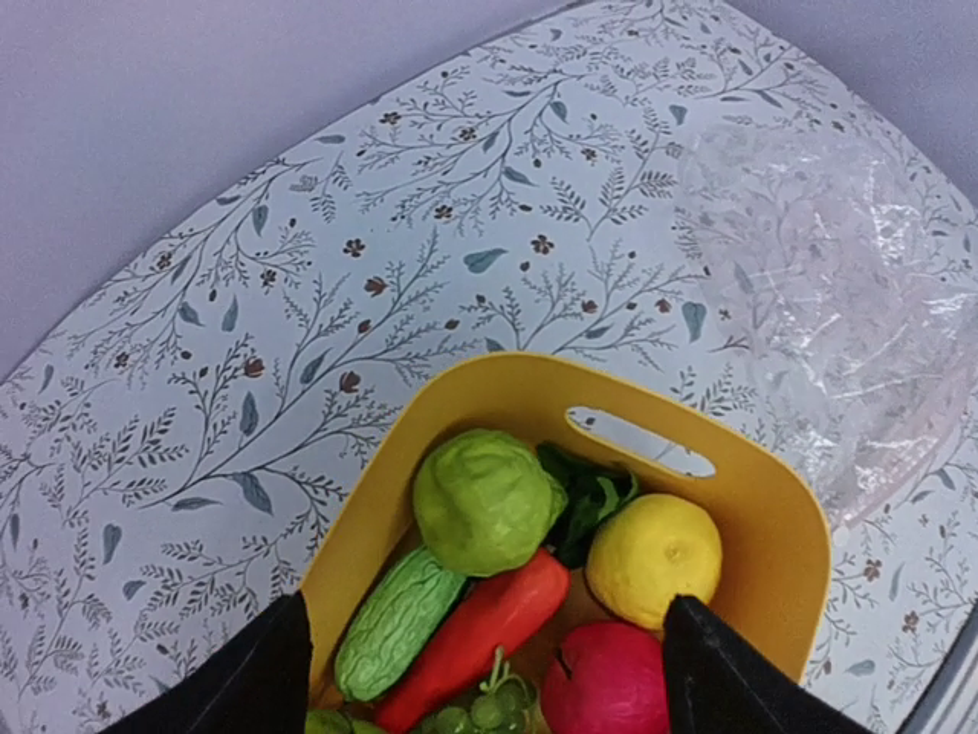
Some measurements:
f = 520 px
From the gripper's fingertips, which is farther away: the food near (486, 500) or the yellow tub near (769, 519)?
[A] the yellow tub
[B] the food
[A]
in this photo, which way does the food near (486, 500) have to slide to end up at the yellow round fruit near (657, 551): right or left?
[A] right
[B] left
[A]
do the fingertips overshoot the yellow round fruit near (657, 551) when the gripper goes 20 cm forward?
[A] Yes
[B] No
[A]
